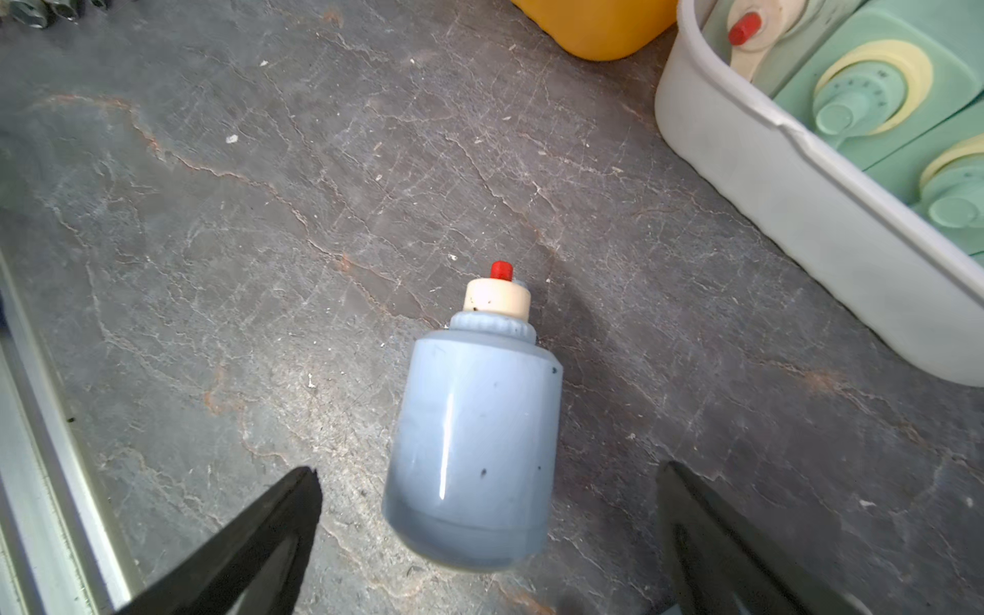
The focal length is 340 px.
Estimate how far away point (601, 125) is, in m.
0.223
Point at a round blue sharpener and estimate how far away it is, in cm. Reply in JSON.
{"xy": [473, 436], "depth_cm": 10.1}
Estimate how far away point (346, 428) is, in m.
0.187
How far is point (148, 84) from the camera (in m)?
0.247
